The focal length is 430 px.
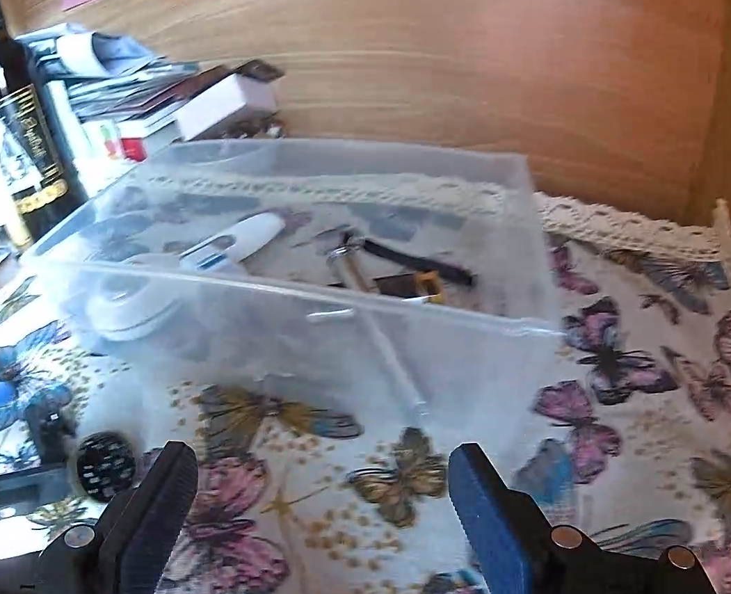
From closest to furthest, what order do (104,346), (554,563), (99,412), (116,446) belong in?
(554,563), (116,446), (99,412), (104,346)

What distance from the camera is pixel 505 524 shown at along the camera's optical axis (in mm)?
74

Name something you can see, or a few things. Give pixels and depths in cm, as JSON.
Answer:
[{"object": "dark wine bottle", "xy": [20, 113], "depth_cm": 25.1}]

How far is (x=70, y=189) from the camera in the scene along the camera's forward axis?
32.4 centimetres

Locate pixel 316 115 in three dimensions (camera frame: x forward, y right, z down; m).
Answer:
(0.401, -0.045, -0.183)

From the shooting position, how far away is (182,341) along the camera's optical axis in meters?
0.185

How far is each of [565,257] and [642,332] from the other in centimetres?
8.3

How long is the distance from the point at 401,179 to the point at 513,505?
0.303 metres

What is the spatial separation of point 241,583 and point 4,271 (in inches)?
15.74

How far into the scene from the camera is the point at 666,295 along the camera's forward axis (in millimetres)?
257

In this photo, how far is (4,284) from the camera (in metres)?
0.302

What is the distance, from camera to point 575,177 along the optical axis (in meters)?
0.373

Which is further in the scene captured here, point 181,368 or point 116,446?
point 181,368

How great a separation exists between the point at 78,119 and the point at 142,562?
15.63 inches

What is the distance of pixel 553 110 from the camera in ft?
1.120

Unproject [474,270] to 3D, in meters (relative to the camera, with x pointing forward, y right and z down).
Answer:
(0.276, 0.071, -0.018)

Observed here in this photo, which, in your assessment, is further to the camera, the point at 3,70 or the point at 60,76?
the point at 60,76

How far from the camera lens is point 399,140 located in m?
0.400
